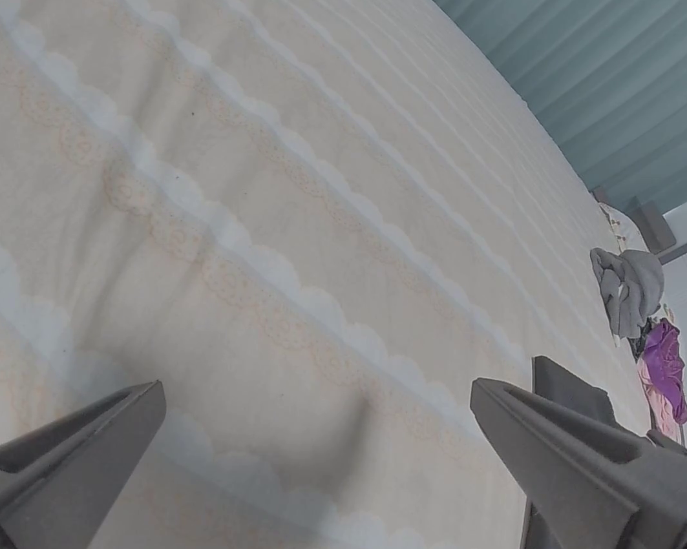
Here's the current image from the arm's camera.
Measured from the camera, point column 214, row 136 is 5.8in away.
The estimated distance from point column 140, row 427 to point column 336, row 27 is 14.2in.
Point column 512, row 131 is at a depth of 23.5in.
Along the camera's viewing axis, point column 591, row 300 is 19.0in out.
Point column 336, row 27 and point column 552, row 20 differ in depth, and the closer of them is point column 336, row 27.
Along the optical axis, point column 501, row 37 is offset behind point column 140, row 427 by 42.8in.
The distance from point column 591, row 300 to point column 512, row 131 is 13.9in.
